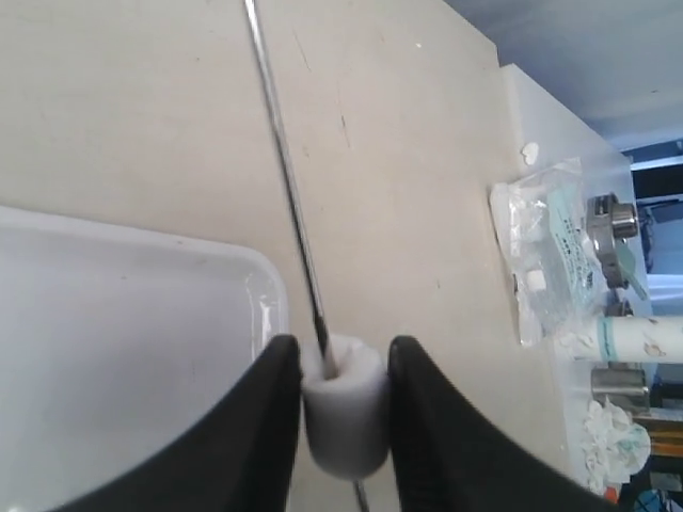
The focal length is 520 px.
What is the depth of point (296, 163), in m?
0.338
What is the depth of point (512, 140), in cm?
76.3
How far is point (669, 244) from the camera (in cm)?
490.9
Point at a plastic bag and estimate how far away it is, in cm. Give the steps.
Pixel: (539, 210)
Endpoints: (532, 174), (567, 331)
Size in pixels = √((567 - 532)² + (331 - 174)²) = 161 px
Actual size ≈ 22.0 cm
Depth = focal length × actual size / size in pixels = 520 × 22.0 / 161 = 71.1 cm
